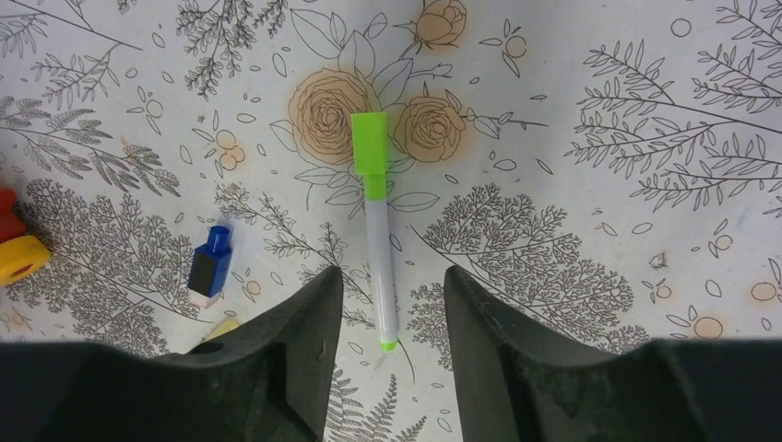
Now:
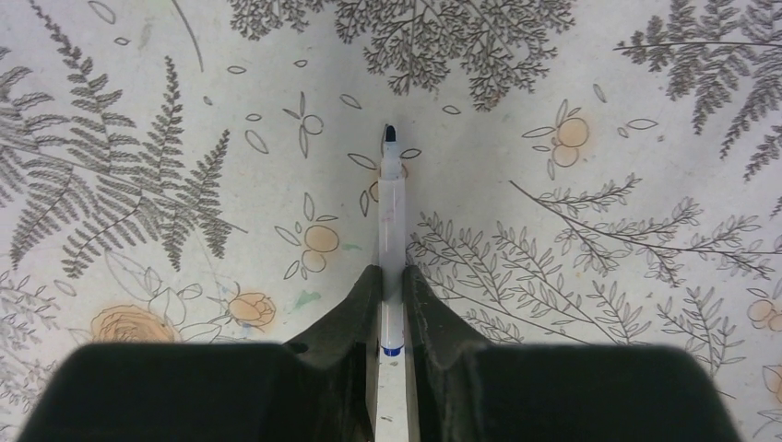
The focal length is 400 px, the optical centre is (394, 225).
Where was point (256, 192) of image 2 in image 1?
out of view
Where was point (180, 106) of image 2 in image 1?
[395, 400]
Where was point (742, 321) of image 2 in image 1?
out of view
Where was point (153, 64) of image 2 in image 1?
[382, 377]
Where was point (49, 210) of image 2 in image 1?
out of view
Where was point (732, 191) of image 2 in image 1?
out of view
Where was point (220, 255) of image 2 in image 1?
out of view
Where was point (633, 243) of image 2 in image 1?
out of view
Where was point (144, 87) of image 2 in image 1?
[373, 387]
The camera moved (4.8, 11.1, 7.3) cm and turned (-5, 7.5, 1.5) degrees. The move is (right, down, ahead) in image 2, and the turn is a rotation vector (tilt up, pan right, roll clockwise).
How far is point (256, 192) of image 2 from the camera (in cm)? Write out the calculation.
Match in image 1: out of view, so can't triangulate
Estimated depth ≈ 14.3 cm
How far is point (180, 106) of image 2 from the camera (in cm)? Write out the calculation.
Match in image 1: (395, 400)
Lens distortion: small
Corrected for the turn = (395, 400) rotated by (5, -7.5, -1.5) degrees = (347, 362)
Shift in y = 362 − 106 = 256 px
Pixels from centre = 362 − 225 = 137 px
Depth = (focal length × move down − pixels from centre × move ahead) / shift = (400 × 11.1 − 137 × 7.3) / 256 = (4440 − 1000.1) / 256 = 3439.9 / 256 = 13.4 cm
